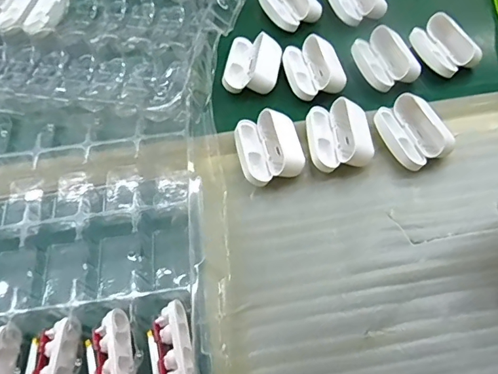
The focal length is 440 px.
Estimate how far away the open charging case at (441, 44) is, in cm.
43.9
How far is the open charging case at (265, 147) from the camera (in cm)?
38.4
